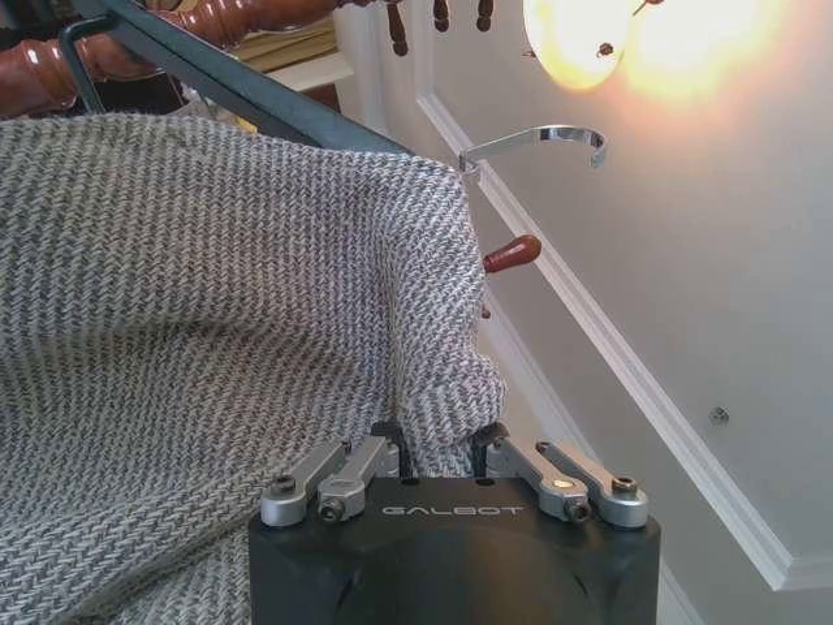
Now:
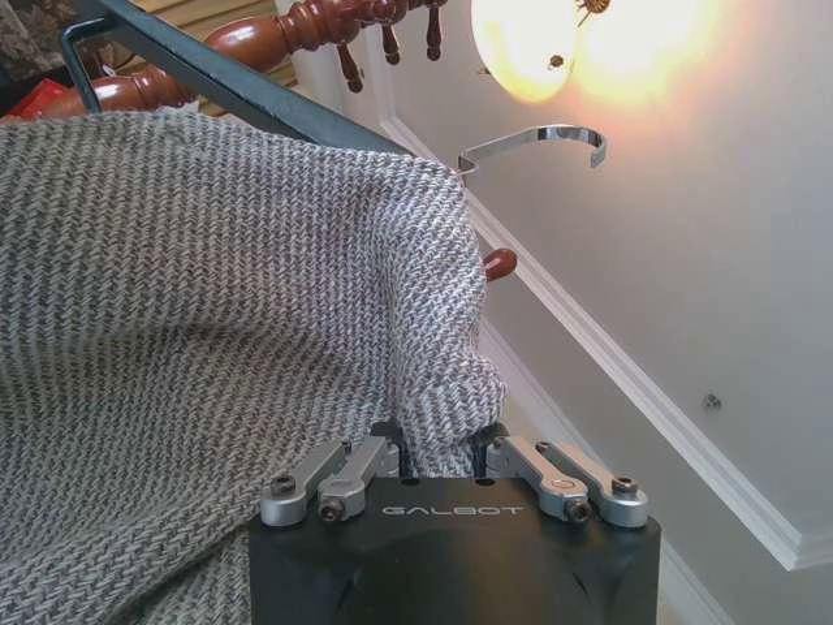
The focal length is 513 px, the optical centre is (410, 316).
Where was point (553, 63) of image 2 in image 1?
[602, 51]
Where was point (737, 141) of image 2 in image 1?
[783, 150]
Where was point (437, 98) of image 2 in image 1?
[478, 78]
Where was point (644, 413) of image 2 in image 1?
[649, 418]
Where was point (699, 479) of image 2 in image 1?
[696, 490]
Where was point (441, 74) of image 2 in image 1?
[486, 51]
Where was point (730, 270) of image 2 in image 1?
[757, 283]
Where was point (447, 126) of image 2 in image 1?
[484, 108]
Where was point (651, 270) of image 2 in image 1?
[675, 275]
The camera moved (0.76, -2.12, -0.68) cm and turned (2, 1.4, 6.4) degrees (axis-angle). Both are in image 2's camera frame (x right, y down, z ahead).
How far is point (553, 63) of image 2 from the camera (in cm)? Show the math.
Match in image 1: (602, 51)
Lens distortion: small
Corrected for the turn = (602, 51) rotated by (-2, -1.4, -6.4) degrees = (556, 57)
Parallax in y = 57 − 63 = -6 px, too small to triangulate
Depth by eye ≈ 170.5 cm
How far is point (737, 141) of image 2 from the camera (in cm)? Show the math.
Match in image 1: (783, 150)
Lens distortion: small
Corrected for the turn = (783, 150) rotated by (-2, -1.4, -6.4) degrees = (741, 134)
Parallax in y = 134 − 141 = -7 px, too small to triangulate
Depth by eye ≈ 168.4 cm
